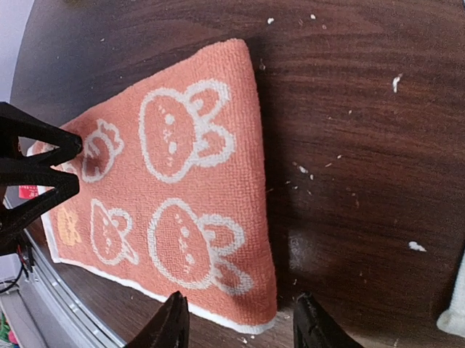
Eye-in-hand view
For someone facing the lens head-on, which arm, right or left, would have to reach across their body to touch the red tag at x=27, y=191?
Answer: left
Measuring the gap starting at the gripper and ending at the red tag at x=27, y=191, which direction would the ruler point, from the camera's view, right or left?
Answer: left
